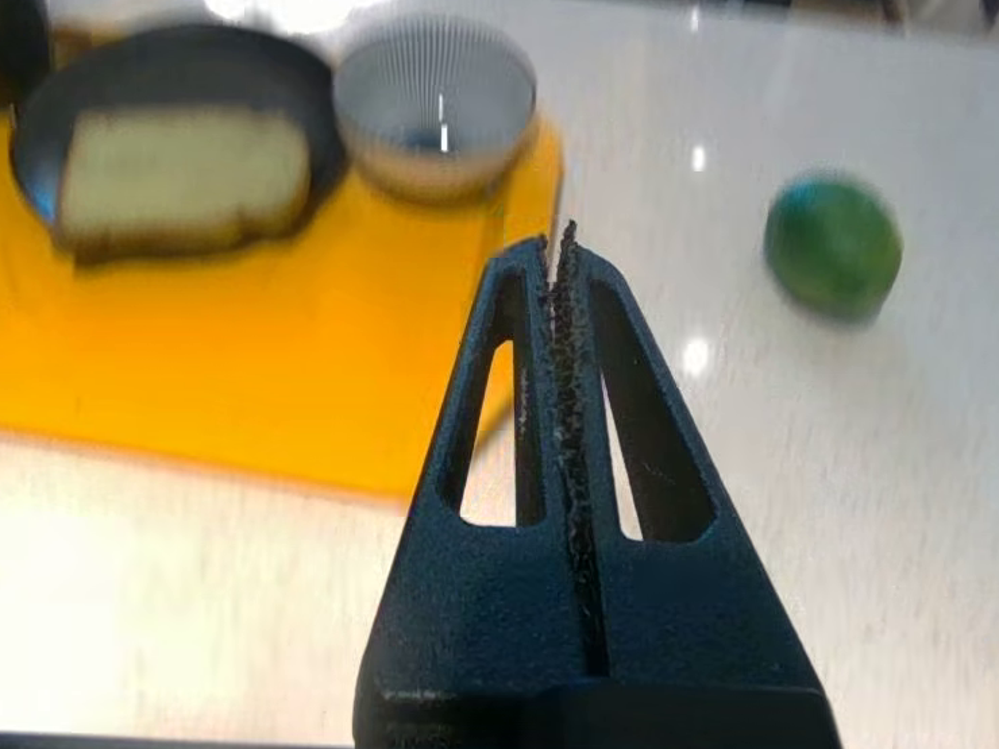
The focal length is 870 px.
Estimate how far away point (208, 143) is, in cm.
49.8
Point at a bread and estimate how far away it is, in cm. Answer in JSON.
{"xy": [186, 178], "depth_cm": 47.8}
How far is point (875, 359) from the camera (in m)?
0.47
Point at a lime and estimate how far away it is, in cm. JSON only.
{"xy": [834, 248], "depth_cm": 45.0}
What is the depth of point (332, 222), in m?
0.51
